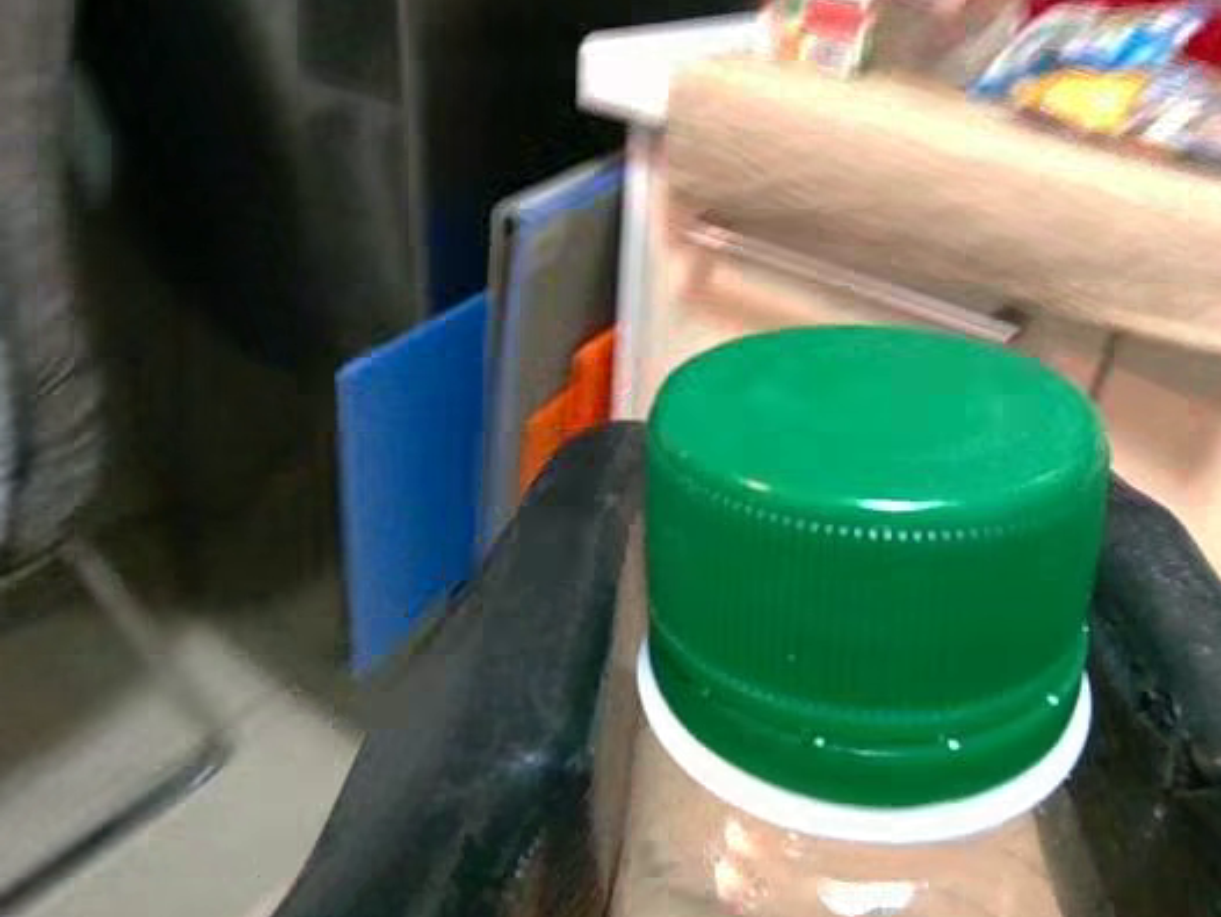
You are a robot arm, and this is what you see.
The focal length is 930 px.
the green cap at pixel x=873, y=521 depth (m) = 0.05
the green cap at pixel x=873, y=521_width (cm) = 3
